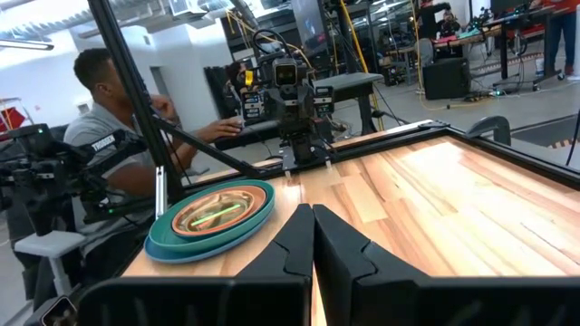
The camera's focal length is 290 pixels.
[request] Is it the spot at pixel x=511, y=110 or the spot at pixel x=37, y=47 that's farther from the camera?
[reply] The spot at pixel x=37, y=47.
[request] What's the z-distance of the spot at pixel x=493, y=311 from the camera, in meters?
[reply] 0.04m.
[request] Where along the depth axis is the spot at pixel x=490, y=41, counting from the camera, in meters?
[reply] 3.89m.
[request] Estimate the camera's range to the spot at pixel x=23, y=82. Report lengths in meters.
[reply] 3.67m.
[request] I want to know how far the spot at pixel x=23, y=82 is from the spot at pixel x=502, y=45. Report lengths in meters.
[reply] 6.05m.
